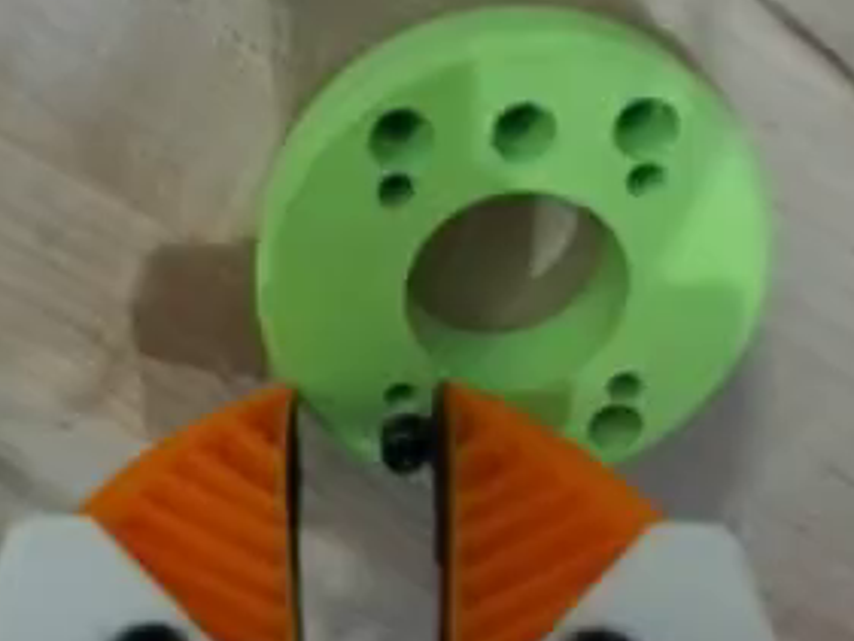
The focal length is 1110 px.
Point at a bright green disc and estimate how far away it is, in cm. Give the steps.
Position in the image: (512, 101)
Endpoints: (262, 233), (767, 233)
Size in the image = 767 - 262 = 505 px
Real size ≈ 8.3 cm
Distance from the camera = focal length · real size / size in the image = 1110 · 8.3 / 505 = 18.2 cm
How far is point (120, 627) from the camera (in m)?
0.152
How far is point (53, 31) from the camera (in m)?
0.184
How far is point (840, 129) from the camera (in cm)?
19.4
